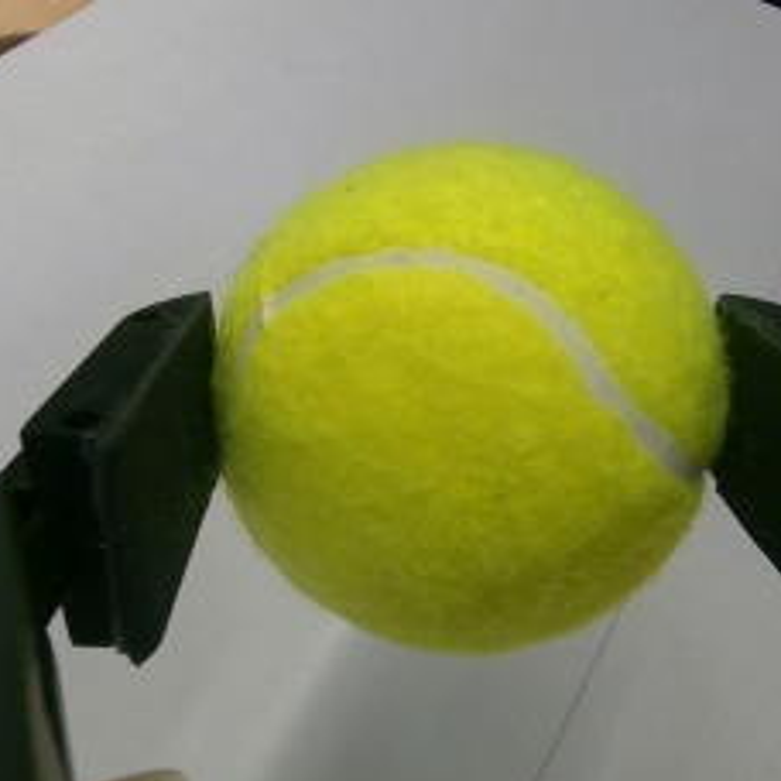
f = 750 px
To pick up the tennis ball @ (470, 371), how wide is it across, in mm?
68 mm.

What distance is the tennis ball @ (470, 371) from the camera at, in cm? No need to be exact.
9 cm.

